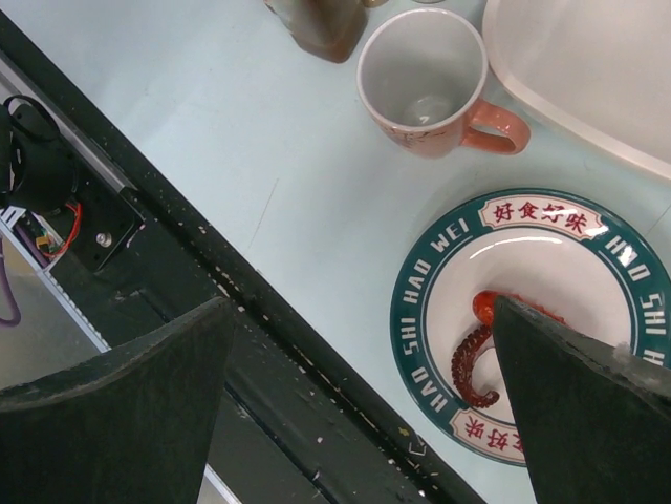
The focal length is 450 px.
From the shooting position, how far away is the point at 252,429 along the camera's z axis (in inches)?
15.17

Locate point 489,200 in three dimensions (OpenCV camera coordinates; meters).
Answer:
(0.116, -0.039, 0.333)

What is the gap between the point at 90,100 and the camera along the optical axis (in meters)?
0.48

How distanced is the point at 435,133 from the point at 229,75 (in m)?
0.25

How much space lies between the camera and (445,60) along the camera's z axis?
0.32m

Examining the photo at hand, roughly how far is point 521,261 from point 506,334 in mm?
226

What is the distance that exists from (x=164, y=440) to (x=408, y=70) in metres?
0.30

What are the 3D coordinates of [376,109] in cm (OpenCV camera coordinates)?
(2.9, -9.6, 30.5)

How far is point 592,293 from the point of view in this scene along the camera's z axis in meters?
0.32

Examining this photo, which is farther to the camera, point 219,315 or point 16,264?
point 16,264

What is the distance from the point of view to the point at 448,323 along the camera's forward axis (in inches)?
13.67

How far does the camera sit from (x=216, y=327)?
0.13 m

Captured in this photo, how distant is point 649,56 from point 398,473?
378 millimetres

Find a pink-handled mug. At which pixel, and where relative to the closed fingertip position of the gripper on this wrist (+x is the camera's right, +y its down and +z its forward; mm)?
(426,79), offset (61, -150, 193)

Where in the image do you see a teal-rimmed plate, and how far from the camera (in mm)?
(408, 316), 347 mm

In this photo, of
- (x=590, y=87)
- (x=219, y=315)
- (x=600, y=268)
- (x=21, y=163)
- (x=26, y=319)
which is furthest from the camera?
(x=26, y=319)

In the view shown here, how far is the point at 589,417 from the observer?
8.3cm

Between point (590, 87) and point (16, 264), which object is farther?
point (16, 264)

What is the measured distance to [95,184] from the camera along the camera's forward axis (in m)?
0.45
